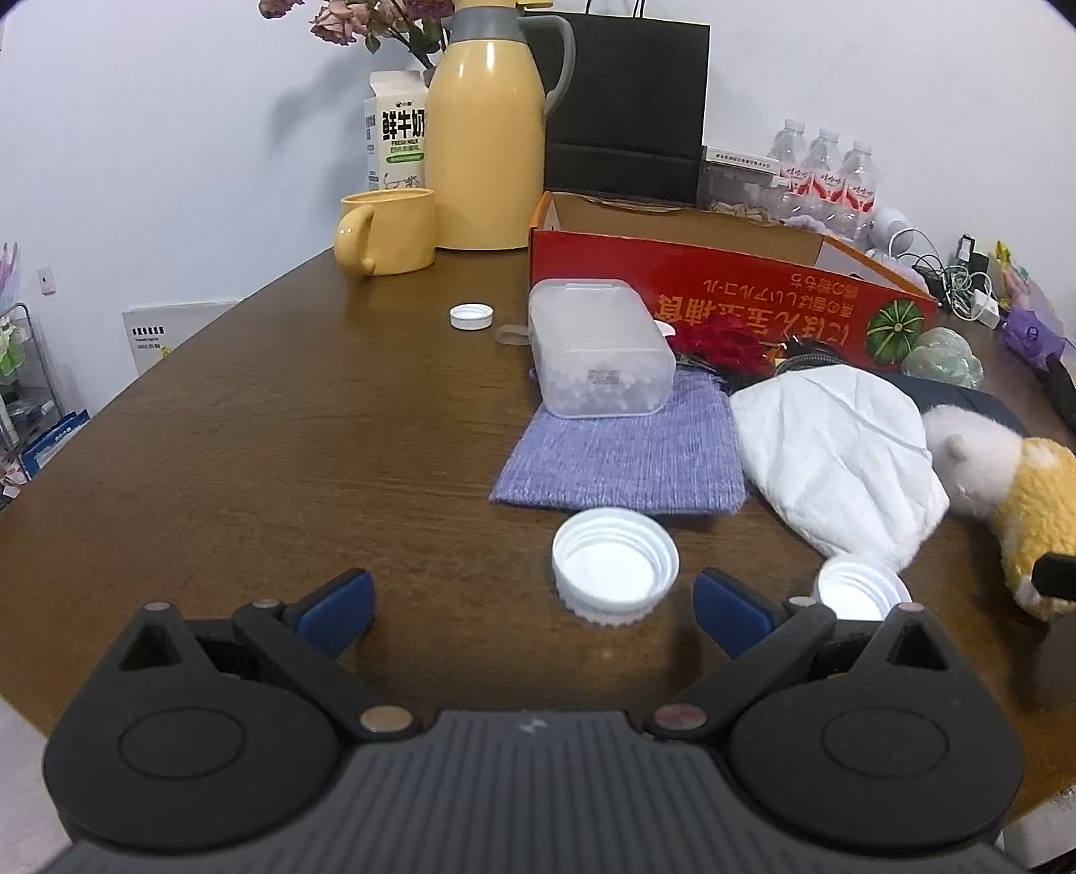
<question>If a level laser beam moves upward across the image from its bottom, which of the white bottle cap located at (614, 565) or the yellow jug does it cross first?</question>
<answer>the white bottle cap</answer>
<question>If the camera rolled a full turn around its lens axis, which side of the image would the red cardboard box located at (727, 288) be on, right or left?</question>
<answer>right</answer>
